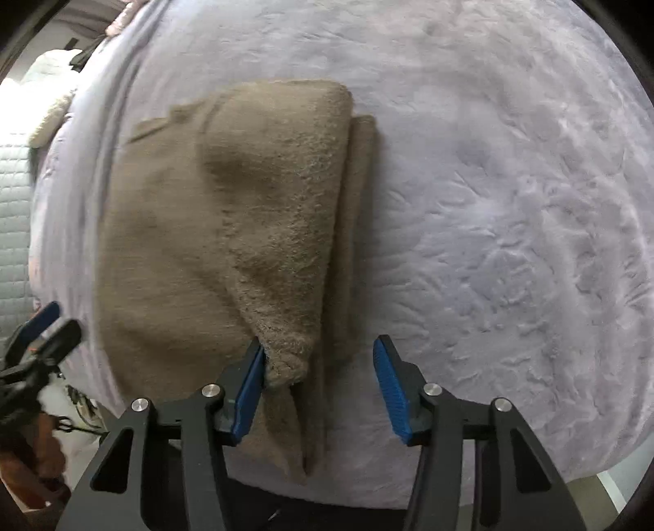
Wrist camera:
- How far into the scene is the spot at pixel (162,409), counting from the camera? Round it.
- ~0.07 m
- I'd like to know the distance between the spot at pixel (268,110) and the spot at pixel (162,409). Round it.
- ~0.14 m
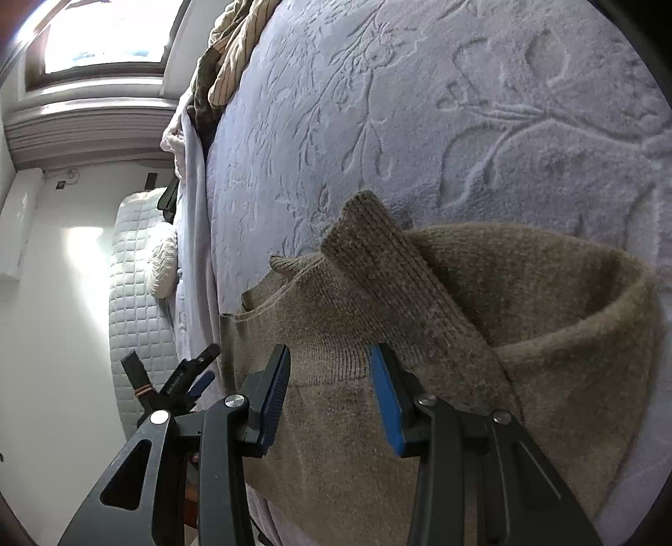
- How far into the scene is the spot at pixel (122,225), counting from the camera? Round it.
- ~1.21 m
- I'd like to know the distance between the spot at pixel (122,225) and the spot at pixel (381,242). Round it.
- ~1.77 m
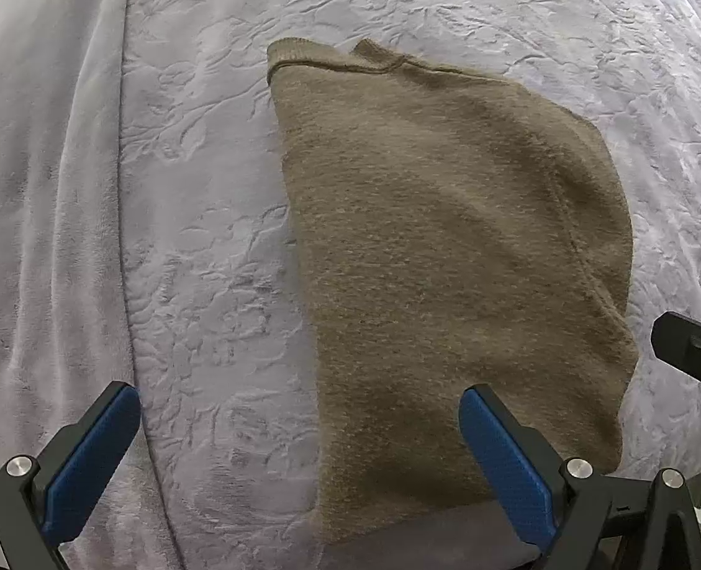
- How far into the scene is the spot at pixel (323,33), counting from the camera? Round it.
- ~0.25 m
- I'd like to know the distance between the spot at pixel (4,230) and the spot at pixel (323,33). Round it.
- ~0.29 m
